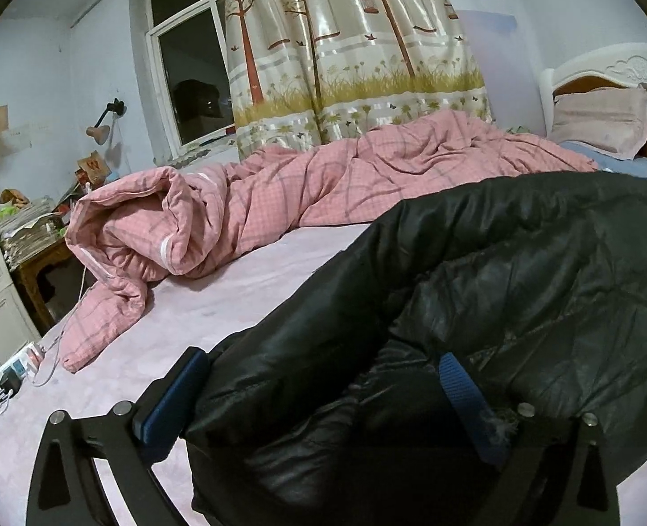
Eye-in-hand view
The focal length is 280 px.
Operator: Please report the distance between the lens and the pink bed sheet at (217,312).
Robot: 360 millimetres
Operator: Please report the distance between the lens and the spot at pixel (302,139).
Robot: 1064 millimetres
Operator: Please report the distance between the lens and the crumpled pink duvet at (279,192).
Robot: 573 millimetres
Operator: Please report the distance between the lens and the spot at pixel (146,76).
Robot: 1129 millimetres
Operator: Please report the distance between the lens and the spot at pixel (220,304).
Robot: 383 millimetres
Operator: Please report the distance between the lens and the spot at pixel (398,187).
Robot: 532 millimetres
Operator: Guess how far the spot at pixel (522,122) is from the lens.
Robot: 1002 millimetres
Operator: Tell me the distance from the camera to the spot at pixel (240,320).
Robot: 328 millimetres
